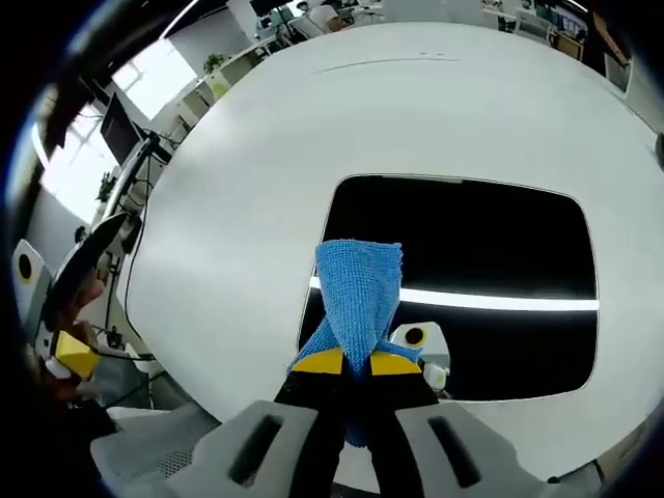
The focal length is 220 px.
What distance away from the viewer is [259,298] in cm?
16.9

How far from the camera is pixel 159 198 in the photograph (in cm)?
36.9

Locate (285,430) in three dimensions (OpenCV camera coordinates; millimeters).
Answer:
(-16, 50, 45)

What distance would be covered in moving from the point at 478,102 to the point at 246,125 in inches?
14.60

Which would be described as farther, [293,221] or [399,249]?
[293,221]

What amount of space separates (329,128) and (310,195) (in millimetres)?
99

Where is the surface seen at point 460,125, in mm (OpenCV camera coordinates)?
(120, -132, 174)

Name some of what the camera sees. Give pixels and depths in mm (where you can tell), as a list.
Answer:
- blue cloth [358,285]: 106 mm
- dark mirror [488,239]

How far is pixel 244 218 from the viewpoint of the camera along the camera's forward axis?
209 millimetres

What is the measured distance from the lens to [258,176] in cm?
22.7

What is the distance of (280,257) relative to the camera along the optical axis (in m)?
0.18

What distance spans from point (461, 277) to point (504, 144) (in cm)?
14.8

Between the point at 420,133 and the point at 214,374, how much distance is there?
305 millimetres

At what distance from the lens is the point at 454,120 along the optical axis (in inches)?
6.97

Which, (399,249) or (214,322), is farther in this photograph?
(214,322)

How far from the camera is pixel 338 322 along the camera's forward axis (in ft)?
0.33

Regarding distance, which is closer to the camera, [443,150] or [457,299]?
[457,299]

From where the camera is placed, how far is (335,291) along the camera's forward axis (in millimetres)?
107
